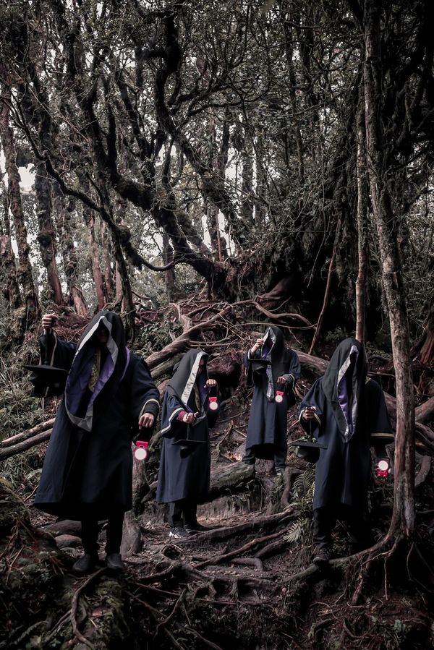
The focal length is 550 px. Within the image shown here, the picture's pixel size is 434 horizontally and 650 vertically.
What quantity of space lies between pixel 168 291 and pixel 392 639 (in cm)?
1137

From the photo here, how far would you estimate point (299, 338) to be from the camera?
436 inches

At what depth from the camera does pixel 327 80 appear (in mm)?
8141

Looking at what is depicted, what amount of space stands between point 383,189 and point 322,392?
2.04 m

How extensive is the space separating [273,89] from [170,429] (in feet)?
23.4

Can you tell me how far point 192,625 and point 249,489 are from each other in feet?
10.9

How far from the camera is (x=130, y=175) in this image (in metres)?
13.7

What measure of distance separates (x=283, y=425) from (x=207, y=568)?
2977 mm

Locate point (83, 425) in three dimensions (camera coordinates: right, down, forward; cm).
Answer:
(-100, 75, 412)

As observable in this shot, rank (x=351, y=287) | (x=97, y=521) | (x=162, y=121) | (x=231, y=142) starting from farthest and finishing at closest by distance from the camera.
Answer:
(x=231, y=142)
(x=162, y=121)
(x=351, y=287)
(x=97, y=521)

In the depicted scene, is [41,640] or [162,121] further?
[162,121]

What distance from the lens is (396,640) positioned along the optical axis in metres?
4.37

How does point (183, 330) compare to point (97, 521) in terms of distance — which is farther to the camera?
point (183, 330)

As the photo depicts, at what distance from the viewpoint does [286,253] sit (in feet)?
34.8

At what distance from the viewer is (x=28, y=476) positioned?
324 inches

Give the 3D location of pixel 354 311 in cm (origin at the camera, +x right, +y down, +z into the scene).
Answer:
(256, -24, 1025)

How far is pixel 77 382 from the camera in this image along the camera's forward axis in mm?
4297

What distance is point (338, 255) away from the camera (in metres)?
9.12

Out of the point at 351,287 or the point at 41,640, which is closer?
the point at 41,640

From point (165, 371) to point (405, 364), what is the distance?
5.34 meters

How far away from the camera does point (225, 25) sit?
952 cm

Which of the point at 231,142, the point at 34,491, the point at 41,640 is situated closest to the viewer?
the point at 41,640

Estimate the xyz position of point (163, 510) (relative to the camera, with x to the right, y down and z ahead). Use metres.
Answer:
(-0.73, 2.55, 7.61)
